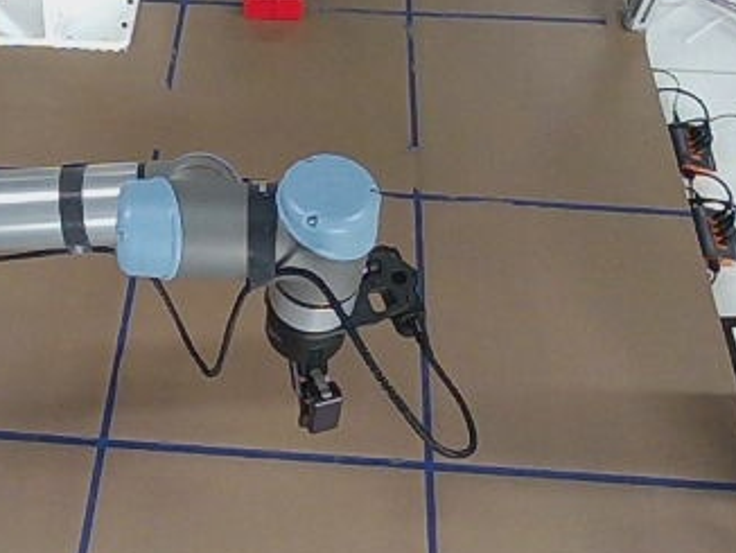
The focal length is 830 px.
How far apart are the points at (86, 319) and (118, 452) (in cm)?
19.1
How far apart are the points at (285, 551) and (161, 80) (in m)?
0.761
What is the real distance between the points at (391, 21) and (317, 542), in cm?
88.6
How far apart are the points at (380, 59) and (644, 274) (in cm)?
53.5
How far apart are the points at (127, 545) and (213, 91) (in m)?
0.710
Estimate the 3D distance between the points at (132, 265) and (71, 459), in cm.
49.5
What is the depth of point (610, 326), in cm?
111.8
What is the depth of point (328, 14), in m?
1.467
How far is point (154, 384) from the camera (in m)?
1.071
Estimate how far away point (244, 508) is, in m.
0.978
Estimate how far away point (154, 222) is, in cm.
60.3
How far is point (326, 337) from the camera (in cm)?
72.0
